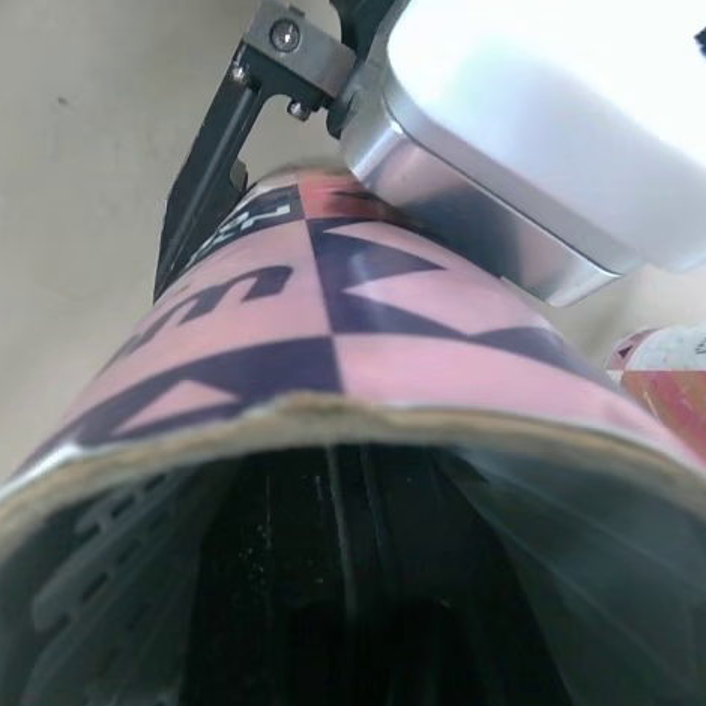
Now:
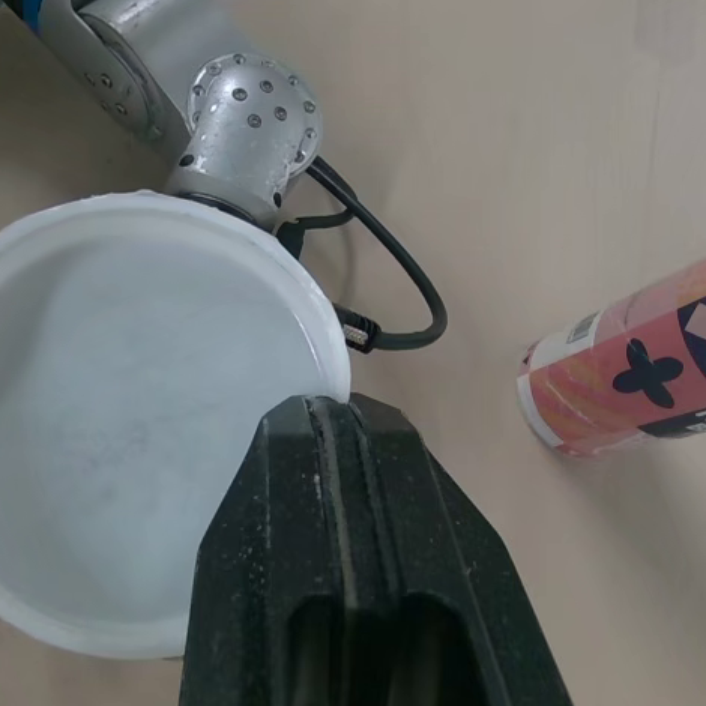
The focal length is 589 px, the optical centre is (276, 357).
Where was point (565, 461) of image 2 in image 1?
hidden
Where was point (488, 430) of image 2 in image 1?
hidden
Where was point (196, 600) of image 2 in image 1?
on the gripper
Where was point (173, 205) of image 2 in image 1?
moved
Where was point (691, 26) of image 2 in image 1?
out of view
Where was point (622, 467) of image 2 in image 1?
hidden
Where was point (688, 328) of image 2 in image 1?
out of view
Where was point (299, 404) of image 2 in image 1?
on the gripper
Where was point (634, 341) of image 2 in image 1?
out of view
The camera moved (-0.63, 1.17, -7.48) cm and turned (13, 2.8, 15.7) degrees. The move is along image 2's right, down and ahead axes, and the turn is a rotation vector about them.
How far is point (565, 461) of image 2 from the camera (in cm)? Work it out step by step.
In image 1: hidden, so can't triangulate
Depth ~ 29.4 cm
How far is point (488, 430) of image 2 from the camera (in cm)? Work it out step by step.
In image 1: hidden, so can't triangulate
Depth ~ 28.6 cm
